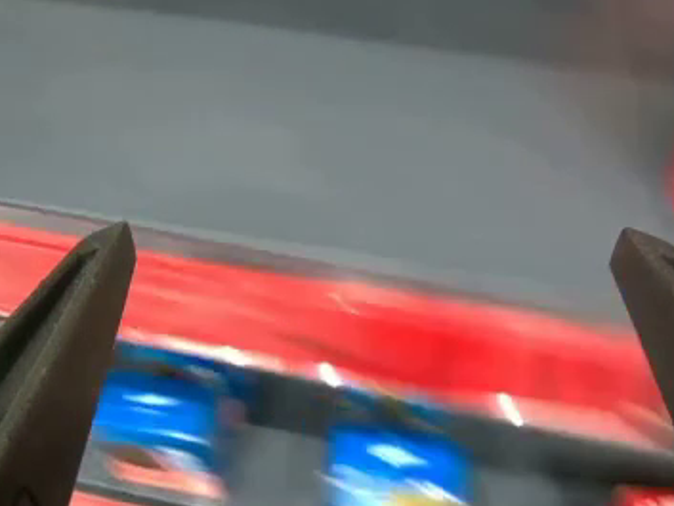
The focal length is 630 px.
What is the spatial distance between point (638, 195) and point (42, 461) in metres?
0.218

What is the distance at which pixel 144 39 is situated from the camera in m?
0.287

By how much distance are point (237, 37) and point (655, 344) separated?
237mm

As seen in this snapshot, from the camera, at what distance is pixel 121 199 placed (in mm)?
231

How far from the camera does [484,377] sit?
223mm

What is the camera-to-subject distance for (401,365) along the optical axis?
0.736 feet

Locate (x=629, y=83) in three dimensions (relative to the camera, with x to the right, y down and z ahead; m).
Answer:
(0.125, -0.073, 0.268)

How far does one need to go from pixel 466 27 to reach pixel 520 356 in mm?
161

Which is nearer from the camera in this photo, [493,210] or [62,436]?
[62,436]

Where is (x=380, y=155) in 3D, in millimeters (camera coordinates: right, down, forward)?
(17, -38, 244)

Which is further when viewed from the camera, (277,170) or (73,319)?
(277,170)

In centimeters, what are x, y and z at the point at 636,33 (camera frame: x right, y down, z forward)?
(13.9, -10.2, 29.0)

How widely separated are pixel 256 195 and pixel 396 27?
0.118 metres

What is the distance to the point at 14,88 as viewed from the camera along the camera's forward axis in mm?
267

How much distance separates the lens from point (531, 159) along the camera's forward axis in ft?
0.793

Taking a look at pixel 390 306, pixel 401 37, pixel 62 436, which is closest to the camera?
pixel 62 436

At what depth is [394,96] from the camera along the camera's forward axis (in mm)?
264

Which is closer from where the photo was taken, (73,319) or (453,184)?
(73,319)

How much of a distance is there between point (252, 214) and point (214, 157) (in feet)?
0.109

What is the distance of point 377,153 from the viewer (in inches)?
9.63

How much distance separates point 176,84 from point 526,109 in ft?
0.485

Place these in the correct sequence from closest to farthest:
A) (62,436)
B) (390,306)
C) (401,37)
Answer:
(62,436) < (390,306) < (401,37)

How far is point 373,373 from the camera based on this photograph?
8.95 inches
